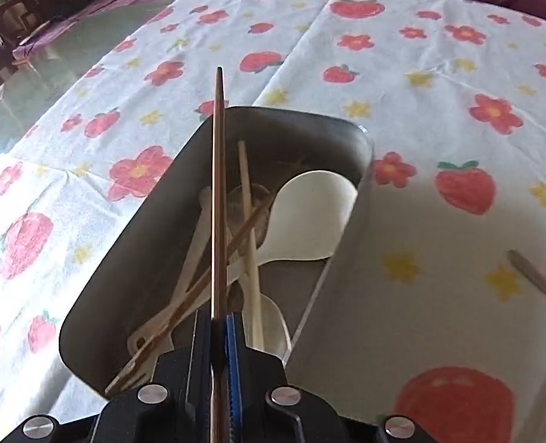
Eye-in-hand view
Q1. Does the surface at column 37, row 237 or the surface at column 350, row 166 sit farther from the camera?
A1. The surface at column 37, row 237.

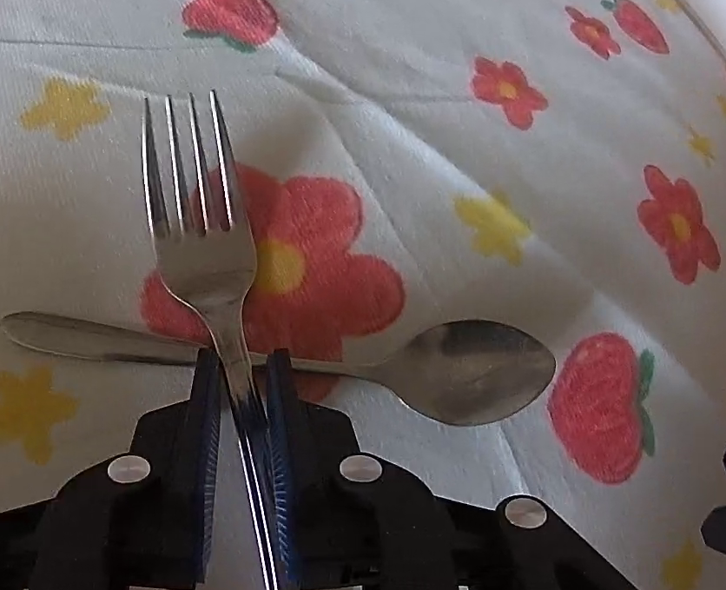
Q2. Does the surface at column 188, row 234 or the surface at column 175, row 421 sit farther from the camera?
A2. The surface at column 188, row 234.

